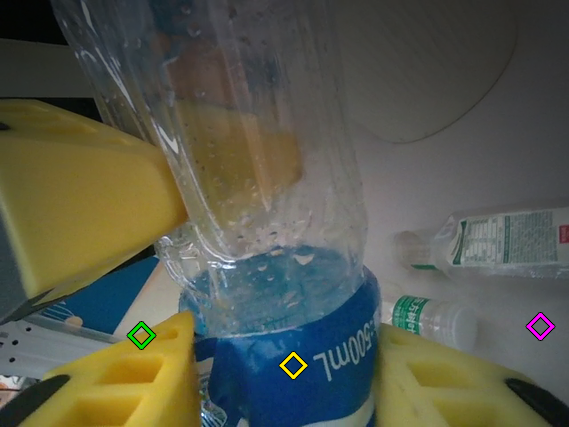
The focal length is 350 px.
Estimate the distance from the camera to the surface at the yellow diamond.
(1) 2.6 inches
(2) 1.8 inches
(1)
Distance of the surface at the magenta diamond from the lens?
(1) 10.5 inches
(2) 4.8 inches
(1)
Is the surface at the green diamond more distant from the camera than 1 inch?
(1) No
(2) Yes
(2)
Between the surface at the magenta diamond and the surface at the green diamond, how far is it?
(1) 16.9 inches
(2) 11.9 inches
(2)
